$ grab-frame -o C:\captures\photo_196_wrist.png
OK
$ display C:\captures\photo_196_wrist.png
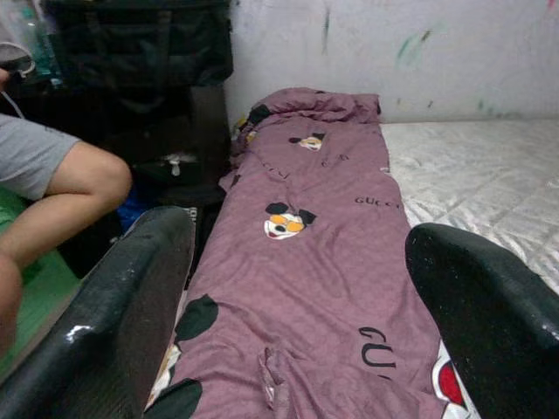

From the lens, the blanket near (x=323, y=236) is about 28.1 inches away.
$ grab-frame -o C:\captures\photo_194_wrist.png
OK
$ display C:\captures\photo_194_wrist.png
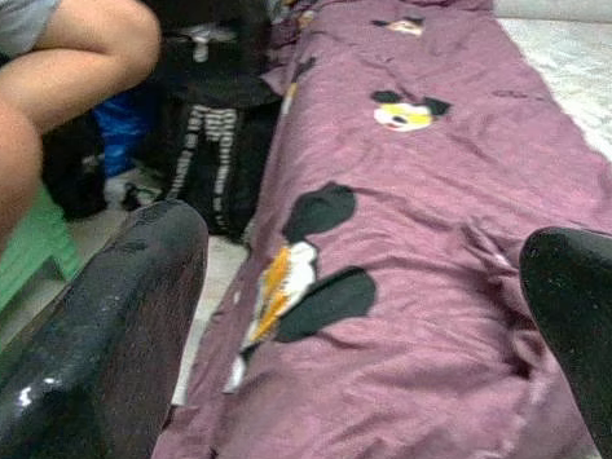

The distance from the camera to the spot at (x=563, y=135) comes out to 28.9 inches.
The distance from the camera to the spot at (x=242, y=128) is 44.3 inches.
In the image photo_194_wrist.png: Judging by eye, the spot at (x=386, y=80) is 35.2 inches from the camera.
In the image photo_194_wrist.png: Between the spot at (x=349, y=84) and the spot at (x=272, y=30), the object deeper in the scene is the spot at (x=272, y=30).
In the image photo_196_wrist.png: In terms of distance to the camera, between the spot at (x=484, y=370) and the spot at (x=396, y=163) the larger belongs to the spot at (x=396, y=163).
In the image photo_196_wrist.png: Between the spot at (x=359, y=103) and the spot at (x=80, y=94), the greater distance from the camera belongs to the spot at (x=359, y=103).
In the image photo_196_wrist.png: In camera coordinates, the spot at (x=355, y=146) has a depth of 42.8 inches.
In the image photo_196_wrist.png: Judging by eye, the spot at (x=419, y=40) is 48.9 inches from the camera.
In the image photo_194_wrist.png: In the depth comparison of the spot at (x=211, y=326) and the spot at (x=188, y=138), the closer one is the spot at (x=211, y=326).
